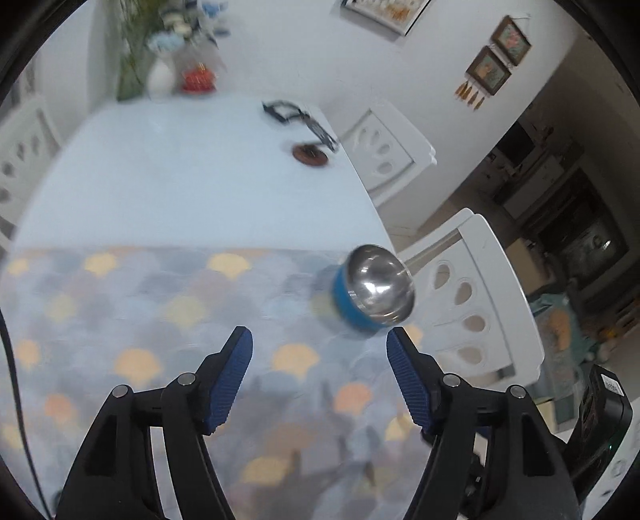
What distance is the blue outer wall located at [371, 289] from the camera at?
about 0.365 m

Depth-wise, the dark round coaster located at [310, 154] or the counter located at [180, 176]: which comes first?
the counter

what is the distance from camera to the point at [279, 183] minus the distance to the point at [263, 370]
about 0.198 m

